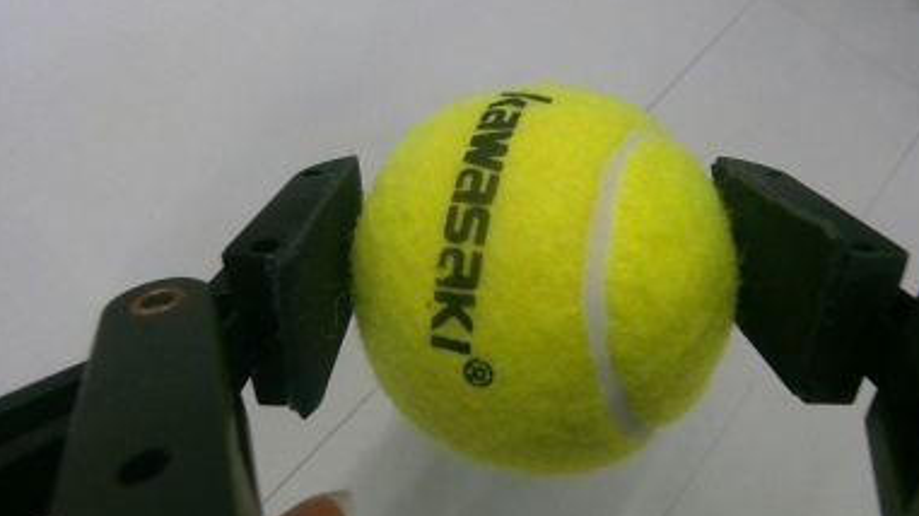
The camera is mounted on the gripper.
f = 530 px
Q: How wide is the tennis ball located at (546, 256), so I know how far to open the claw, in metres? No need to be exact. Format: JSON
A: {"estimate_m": 0.06}
